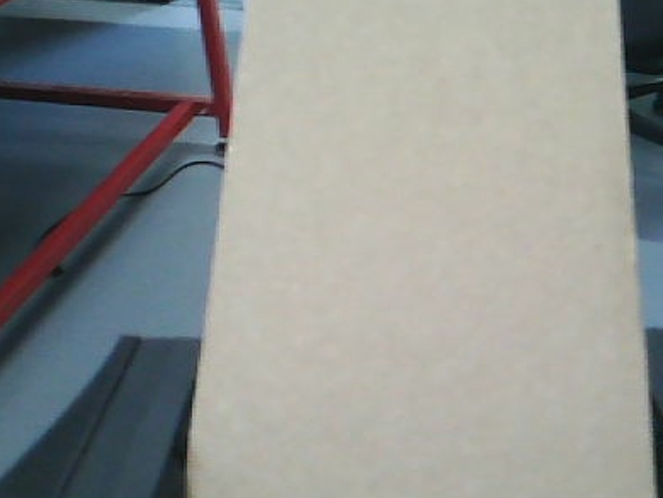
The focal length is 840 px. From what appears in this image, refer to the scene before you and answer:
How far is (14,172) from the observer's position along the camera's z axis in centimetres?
220.3

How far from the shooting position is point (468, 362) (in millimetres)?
84

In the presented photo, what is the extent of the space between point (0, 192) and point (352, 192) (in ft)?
7.233

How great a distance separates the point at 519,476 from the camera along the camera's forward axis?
0.268ft

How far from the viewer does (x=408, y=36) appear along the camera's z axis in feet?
0.296

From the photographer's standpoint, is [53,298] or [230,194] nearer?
[230,194]

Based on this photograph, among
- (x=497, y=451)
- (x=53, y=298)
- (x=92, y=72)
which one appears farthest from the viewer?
(x=92, y=72)

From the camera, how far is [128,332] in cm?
164.6

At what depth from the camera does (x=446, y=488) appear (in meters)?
0.082

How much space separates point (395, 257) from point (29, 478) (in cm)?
3.9

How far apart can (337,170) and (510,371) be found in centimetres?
2.7

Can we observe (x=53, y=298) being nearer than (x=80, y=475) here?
No

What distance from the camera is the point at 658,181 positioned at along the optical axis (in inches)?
75.82

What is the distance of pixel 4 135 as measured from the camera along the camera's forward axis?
2.378 m

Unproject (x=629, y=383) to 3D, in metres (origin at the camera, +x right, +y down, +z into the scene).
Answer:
(0.029, 0.013, 0.082)

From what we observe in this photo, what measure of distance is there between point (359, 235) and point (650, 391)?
3.5 centimetres

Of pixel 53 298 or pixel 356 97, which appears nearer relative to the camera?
pixel 356 97

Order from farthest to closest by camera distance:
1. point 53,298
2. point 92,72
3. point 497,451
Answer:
point 92,72 → point 53,298 → point 497,451

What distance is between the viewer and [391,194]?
0.087m

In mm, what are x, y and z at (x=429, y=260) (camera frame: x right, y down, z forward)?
(10, 1, 86)

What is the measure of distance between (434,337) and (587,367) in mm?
15

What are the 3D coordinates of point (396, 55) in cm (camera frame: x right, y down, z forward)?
(0.7, -2.1, 9.0)
